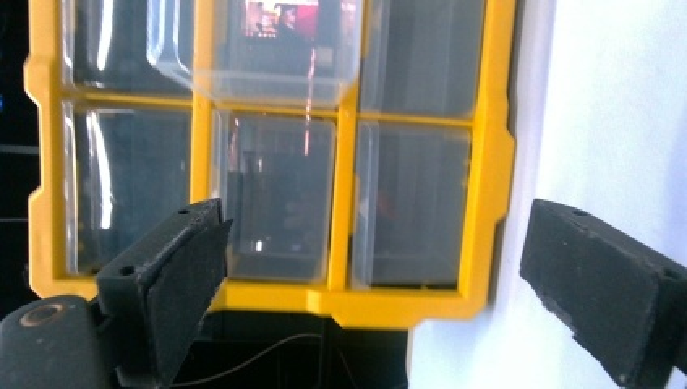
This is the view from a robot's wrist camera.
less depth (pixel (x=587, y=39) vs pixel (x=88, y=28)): pixel (x=587, y=39)
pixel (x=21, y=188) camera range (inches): 75
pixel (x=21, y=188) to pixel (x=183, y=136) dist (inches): 93
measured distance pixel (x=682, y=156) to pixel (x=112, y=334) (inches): 7
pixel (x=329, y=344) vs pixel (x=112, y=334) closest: pixel (x=112, y=334)
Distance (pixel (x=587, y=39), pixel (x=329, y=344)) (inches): 42
